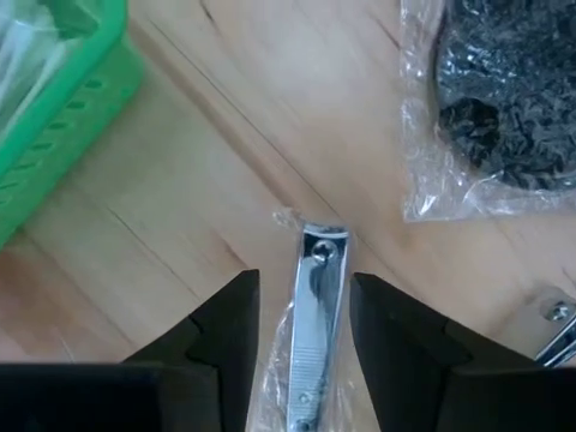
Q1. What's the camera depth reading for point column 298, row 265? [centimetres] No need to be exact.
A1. 13 cm

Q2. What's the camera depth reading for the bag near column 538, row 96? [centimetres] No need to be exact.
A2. 12 cm

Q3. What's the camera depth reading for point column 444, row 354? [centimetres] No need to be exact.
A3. 6 cm

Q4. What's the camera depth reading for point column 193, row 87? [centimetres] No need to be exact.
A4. 13 cm

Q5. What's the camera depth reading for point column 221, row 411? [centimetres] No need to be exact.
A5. 6 cm

